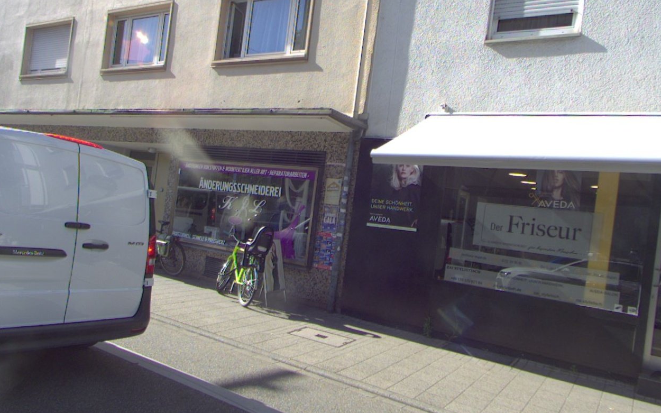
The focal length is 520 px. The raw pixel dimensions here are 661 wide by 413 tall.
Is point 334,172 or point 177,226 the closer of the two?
point 334,172

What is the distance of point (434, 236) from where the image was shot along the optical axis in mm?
7773

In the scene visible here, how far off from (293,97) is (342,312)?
3.76 meters

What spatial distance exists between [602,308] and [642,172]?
235cm

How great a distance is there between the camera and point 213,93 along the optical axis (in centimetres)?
1042

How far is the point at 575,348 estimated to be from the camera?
6752 mm

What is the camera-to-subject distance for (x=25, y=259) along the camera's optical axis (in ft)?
12.0

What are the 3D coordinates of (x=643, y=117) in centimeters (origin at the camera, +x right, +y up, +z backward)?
(374, 103, -647)

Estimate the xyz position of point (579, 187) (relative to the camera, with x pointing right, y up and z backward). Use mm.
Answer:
(3285, 243, -7089)

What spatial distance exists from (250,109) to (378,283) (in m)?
3.36

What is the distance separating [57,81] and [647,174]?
43.7 ft

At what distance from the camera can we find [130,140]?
38.0ft

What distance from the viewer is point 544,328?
274 inches

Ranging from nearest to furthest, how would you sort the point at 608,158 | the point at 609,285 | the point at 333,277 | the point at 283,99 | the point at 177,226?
the point at 608,158 < the point at 609,285 < the point at 333,277 < the point at 283,99 < the point at 177,226

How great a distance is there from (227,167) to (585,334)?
650 centimetres

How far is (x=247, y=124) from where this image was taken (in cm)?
927

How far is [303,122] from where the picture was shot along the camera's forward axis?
27.6 ft

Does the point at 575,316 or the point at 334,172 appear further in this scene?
the point at 334,172

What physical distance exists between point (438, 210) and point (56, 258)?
5445mm

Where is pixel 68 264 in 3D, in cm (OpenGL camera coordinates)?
(-200, -43, -388)

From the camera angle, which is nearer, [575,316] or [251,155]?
[575,316]

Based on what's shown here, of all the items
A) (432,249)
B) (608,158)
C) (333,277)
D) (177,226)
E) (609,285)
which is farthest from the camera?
(177,226)

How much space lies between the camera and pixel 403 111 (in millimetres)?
8246
